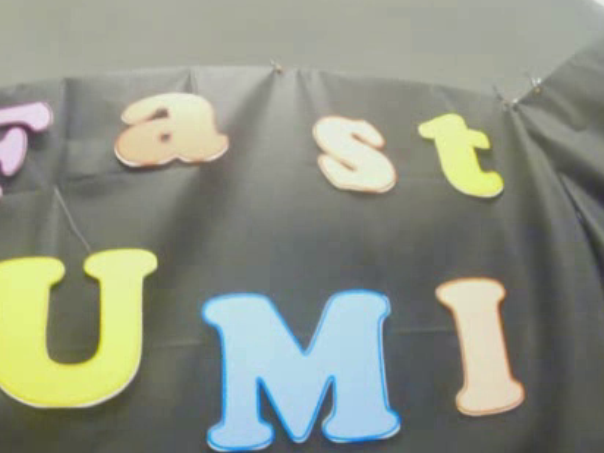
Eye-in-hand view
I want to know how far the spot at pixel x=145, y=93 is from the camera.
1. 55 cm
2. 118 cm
2.
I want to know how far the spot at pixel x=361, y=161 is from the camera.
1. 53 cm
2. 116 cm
2.
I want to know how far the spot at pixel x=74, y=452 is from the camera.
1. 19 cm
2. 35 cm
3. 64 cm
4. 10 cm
3.
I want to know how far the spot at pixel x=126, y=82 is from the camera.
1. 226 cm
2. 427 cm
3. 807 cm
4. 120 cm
4.
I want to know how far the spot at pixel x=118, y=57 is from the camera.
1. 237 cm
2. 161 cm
1.
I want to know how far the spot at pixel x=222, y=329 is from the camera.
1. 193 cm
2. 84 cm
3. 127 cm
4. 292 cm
2.
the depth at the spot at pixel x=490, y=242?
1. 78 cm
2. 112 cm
2.
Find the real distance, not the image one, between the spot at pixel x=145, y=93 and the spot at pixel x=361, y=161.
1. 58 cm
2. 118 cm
1.
